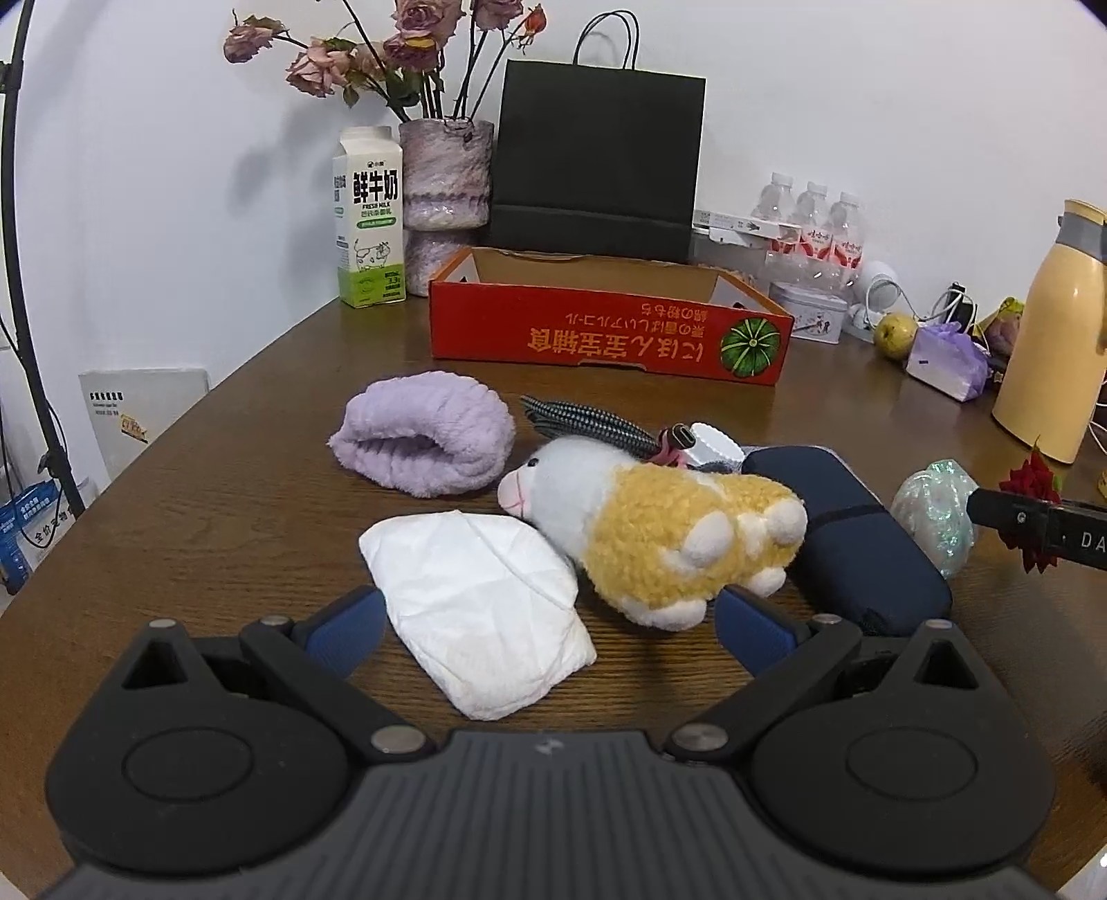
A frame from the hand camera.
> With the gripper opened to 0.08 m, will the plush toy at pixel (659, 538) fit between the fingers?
Yes.
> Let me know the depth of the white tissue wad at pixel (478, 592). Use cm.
About 19.9 cm.
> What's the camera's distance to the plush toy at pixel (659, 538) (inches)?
About 6.8 in.
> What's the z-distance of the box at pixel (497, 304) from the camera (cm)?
About 41.2 cm.
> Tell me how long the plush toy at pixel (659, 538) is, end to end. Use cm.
About 12.9 cm.
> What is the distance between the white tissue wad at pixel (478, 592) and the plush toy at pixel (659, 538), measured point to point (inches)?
About 2.9 in.
